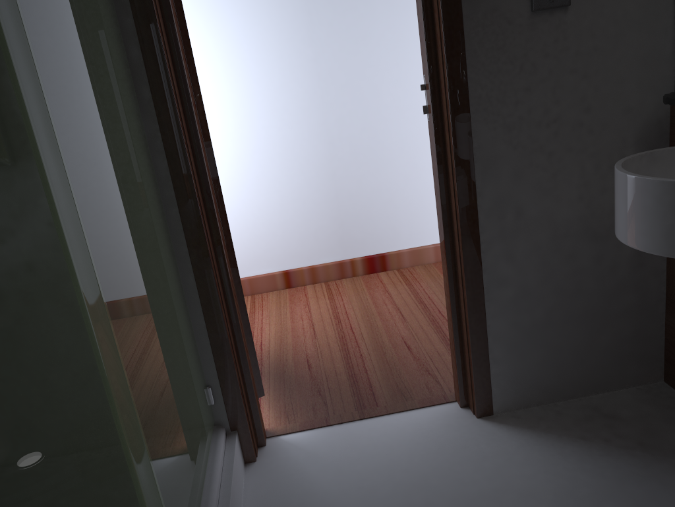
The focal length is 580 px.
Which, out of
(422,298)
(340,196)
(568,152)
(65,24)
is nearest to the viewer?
(65,24)

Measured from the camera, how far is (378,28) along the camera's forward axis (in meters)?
3.08

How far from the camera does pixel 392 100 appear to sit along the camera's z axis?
3198 millimetres

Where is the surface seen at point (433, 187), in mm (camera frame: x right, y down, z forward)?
(552, -378, 3366)

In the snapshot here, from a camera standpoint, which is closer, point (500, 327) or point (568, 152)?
point (568, 152)

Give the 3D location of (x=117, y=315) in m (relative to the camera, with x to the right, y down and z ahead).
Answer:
(-0.41, 0.12, 1.10)

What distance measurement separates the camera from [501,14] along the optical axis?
5.27 feet

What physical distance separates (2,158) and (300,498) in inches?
50.3

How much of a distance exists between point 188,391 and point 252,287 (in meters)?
1.84

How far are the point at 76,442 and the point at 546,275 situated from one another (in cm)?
142

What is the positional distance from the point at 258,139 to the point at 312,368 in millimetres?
1357

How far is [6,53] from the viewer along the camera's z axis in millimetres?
829

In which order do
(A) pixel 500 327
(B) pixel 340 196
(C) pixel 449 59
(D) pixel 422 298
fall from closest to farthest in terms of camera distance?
1. (C) pixel 449 59
2. (A) pixel 500 327
3. (D) pixel 422 298
4. (B) pixel 340 196

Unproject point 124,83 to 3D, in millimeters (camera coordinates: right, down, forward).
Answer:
(-531, -422, 1455)

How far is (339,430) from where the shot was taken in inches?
79.6

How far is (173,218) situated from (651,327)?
1.58 meters

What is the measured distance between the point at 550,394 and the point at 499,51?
1.13m

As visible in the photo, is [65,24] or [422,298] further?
[422,298]

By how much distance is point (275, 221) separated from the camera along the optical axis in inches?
131

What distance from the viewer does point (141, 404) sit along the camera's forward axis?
1.15 meters

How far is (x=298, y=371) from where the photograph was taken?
2451mm

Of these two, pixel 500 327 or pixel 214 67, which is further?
pixel 214 67

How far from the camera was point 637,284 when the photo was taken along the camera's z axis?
6.21ft
